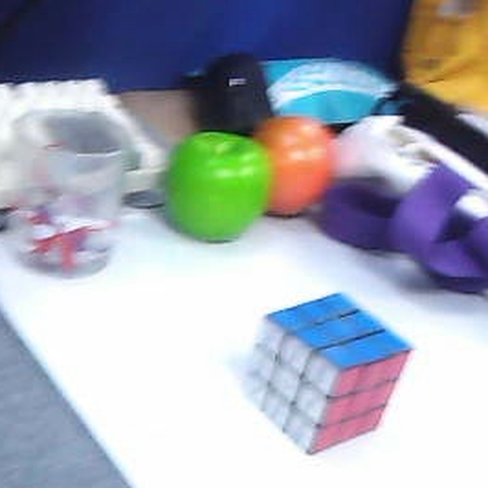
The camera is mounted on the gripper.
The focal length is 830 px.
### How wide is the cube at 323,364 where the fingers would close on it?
Approx. 8.3 cm.

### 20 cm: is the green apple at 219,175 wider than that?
Nope.

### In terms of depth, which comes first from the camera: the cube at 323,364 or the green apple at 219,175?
The cube.

